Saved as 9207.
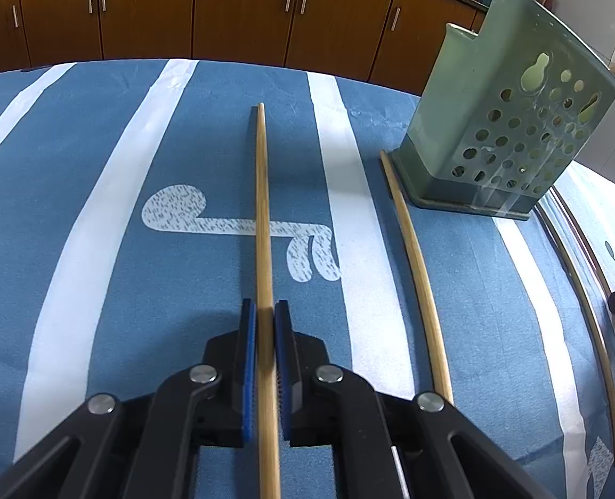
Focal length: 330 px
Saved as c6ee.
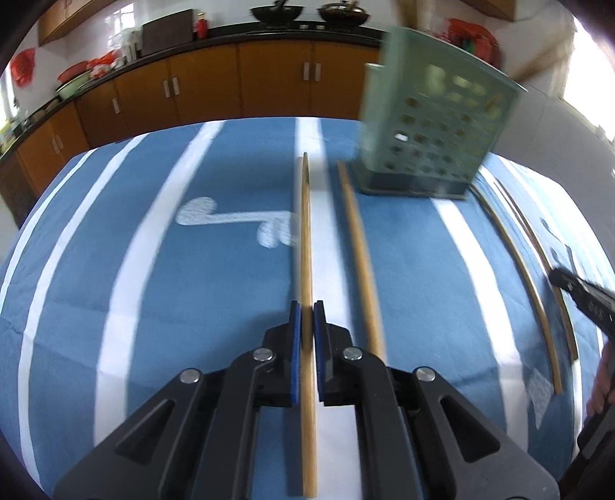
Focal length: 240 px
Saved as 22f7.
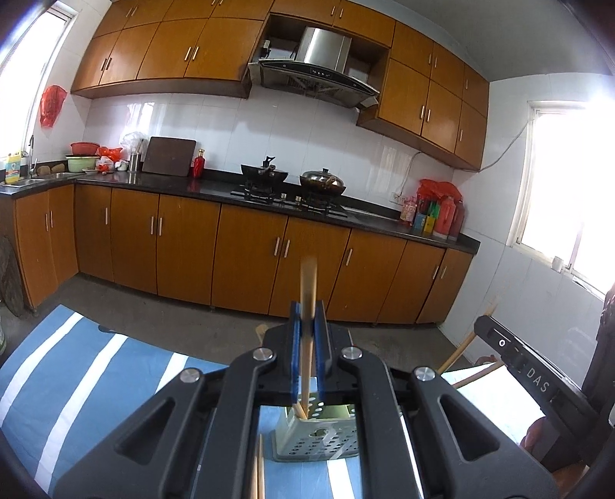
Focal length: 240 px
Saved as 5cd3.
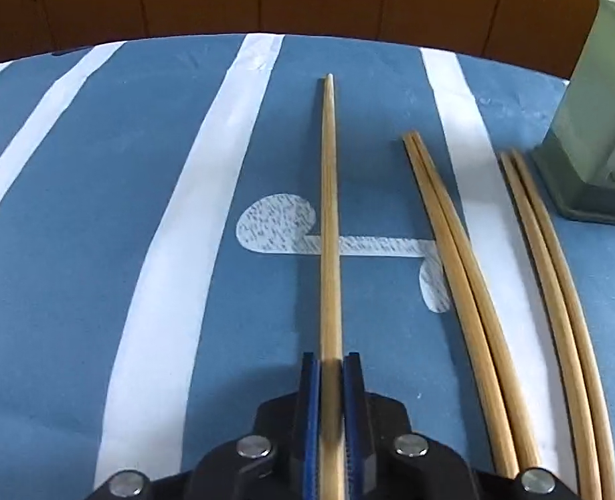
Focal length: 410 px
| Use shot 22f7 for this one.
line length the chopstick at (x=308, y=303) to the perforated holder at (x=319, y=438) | 19.7 centimetres |
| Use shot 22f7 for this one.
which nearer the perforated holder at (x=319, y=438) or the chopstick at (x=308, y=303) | the chopstick |
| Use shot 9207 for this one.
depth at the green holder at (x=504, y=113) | 14.5 centimetres |
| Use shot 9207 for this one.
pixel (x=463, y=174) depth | 18.4 centimetres |
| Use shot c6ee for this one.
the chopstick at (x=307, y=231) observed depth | 16.1 centimetres |
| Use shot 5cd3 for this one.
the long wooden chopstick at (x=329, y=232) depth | 16.0 centimetres |
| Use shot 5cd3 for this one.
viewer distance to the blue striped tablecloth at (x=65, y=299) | 14.2 centimetres |
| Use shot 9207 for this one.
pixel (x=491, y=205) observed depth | 21.1 centimetres |
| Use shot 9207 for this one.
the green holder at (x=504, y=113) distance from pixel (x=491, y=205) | 8.2 centimetres |
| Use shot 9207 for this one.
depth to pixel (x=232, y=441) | 6.6 centimetres |
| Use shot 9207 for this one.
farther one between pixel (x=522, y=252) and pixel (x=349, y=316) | pixel (x=522, y=252) |
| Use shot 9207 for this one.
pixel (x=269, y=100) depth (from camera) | 23.8 centimetres |
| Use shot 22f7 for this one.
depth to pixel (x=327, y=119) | 166.3 centimetres |
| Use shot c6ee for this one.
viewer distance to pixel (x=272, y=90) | 104.1 centimetres |
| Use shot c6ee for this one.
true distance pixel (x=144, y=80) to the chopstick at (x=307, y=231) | 143.4 centimetres |
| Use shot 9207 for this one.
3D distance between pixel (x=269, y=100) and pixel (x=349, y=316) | 18.2 centimetres |
